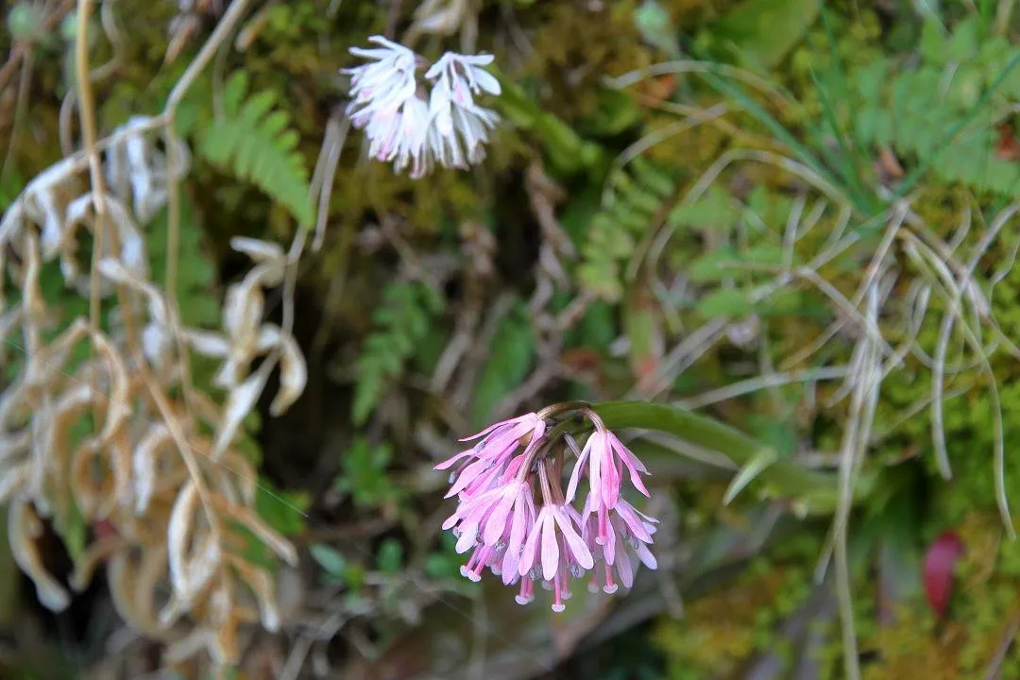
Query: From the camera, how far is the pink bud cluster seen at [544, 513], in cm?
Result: 25.4 cm
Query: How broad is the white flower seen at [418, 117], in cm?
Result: 3.6 cm
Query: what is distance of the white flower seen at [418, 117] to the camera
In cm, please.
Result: 30.4 cm
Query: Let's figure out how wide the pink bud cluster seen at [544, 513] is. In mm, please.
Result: 49 mm
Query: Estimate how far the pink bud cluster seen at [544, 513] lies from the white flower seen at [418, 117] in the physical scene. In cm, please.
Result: 10.7 cm
